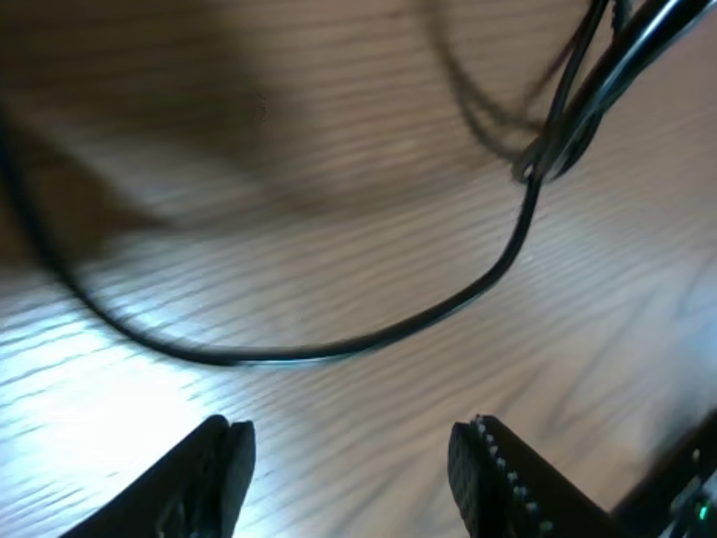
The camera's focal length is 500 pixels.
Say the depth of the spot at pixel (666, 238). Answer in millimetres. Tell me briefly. The distance between the lens and the spot at pixel (666, 238) is 288 millimetres.
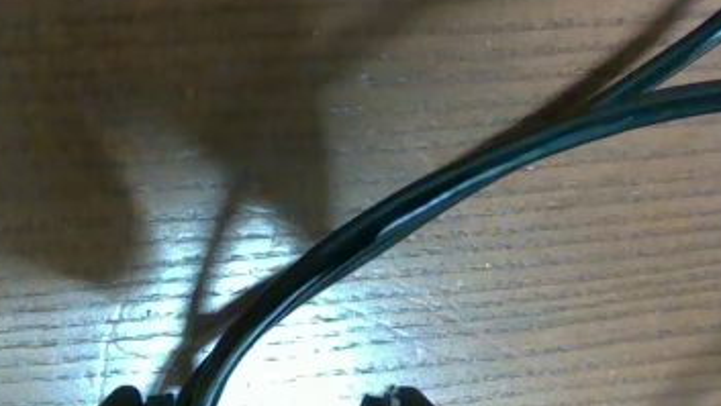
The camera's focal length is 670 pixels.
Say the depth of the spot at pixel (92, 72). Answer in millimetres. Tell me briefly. The distance between the lens and the spot at pixel (92, 72) is 96 millimetres.
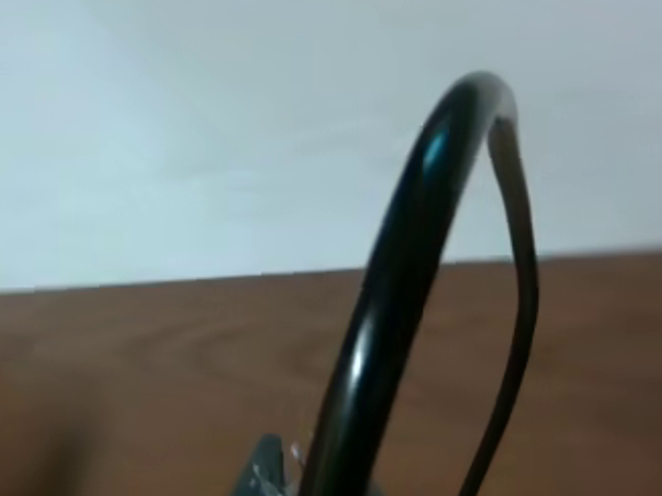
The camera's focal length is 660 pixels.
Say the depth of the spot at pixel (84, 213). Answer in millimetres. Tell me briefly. The distance between the lens and the spot at pixel (84, 213) is 704 millimetres.
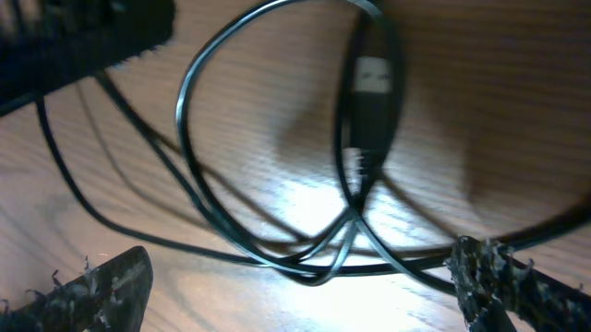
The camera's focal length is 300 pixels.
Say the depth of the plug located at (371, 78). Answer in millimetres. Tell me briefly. The distance between the lens and the plug located at (371, 78) is 114 millimetres.
